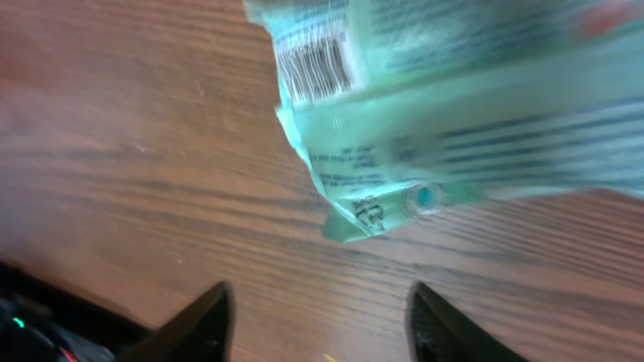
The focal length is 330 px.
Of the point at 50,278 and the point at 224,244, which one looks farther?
the point at 50,278

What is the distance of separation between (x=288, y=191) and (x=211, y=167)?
0.126 feet

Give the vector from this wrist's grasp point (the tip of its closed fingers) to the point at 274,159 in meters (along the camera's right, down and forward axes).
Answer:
(-0.018, -0.043, 0.039)

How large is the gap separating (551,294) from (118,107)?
198 millimetres

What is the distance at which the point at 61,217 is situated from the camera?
23.4 cm

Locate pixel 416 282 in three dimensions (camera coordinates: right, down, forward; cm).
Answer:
(4.2, 4.5, 14.3)

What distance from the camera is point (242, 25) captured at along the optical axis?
108 mm

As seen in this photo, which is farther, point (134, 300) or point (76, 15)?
point (134, 300)

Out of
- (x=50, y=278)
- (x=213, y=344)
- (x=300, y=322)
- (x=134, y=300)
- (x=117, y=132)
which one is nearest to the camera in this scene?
(x=213, y=344)

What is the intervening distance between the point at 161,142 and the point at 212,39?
6.2cm

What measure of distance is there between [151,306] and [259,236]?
0.529 feet

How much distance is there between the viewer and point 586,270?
0.365 feet

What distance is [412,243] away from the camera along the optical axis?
0.132 m

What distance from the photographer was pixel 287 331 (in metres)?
0.206

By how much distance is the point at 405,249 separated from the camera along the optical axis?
5.32 inches

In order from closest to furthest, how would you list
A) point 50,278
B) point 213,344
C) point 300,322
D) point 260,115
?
1. point 213,344
2. point 260,115
3. point 300,322
4. point 50,278

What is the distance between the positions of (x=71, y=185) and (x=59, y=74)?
0.082 metres

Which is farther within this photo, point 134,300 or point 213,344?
point 134,300

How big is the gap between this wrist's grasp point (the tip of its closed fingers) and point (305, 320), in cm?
10.8

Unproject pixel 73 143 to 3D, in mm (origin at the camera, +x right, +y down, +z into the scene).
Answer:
(-135, -20, 178)

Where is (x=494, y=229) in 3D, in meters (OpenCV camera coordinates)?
(0.062, 0.018, 0.115)

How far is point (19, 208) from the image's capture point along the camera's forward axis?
0.252 metres

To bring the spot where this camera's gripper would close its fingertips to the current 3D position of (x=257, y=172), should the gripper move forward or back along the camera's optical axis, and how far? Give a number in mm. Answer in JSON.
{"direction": "forward", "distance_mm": 46}

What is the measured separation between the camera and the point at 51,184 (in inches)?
8.38

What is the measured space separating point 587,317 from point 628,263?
0.096ft

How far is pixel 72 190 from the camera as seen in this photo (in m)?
0.207

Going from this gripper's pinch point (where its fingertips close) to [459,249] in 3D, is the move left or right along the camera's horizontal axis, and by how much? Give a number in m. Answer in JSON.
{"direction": "right", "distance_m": 0.054}
